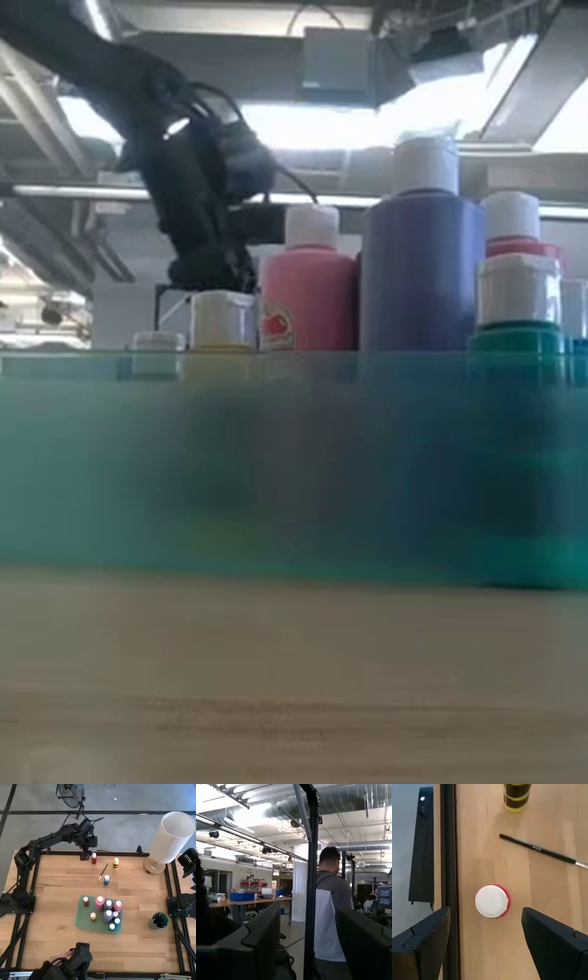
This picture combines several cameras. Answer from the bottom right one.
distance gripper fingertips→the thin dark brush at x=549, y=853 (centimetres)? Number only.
16.6

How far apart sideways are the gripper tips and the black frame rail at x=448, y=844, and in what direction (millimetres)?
40 to the left

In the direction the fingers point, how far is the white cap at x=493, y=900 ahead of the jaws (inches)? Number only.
1.4

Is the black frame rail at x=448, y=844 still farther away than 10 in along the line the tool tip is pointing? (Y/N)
N

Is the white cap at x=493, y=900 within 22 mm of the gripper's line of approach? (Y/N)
Y

